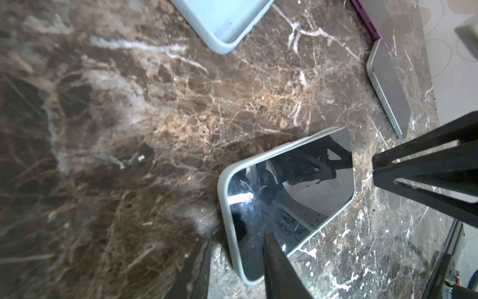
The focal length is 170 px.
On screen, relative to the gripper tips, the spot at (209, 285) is lower.
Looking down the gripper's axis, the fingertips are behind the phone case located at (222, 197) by 15 millimetres.
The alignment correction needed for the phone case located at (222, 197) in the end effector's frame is 7 millimetres left and 20 millimetres up.
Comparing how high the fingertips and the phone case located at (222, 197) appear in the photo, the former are lower.
